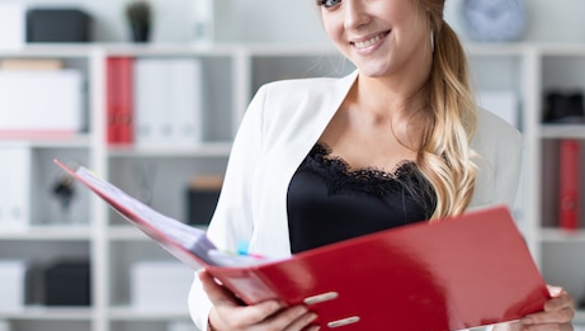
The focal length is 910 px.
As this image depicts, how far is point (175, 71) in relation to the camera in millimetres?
3981

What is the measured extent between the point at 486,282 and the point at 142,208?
1.46ft

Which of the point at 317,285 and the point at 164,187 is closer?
the point at 317,285

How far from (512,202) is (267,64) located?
2.87 m

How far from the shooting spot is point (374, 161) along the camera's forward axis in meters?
1.53

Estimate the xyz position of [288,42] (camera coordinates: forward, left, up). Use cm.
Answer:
(425, 2, 58)

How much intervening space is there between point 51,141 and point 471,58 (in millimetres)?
1929

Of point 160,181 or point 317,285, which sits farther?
point 160,181

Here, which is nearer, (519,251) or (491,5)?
(519,251)

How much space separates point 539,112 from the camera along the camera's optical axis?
4.02m

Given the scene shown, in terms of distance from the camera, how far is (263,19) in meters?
4.24

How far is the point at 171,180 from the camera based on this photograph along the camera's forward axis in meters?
4.35

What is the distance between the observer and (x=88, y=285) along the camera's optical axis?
4078 mm

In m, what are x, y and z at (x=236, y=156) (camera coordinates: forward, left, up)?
(1.52, 0.09, 0.01)

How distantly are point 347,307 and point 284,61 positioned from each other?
3.17 metres

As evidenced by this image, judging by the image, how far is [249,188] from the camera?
1.49m

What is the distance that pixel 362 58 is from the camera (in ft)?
4.71

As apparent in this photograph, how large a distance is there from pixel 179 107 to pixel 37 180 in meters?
0.85

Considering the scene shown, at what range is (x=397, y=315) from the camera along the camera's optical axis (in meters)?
1.24

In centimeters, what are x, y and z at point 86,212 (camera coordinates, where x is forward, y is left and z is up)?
(435, 98, -22)

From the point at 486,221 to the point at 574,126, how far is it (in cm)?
316
